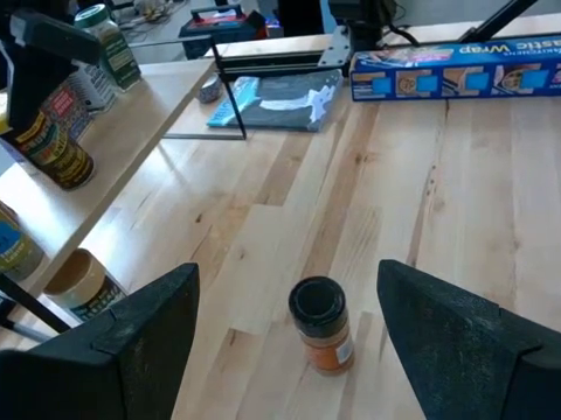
If the jar slid steadily rightward across the picture while the dark lid stayed put, would their side-to-side gap shrink at first?
=> Yes.
Treating the image as a 2D array with row 0 at the bottom, is the dark lid in a higher-numbered row than the jar?
=> No.
If a finger tracing straight across the picture must touch the jar before the dark lid, does it start from the right or left?
=> Left.
If the robot must leave behind whichever item appears nearer the top of the photo, which of the dark lid or the jar does it take?
=> The dark lid.
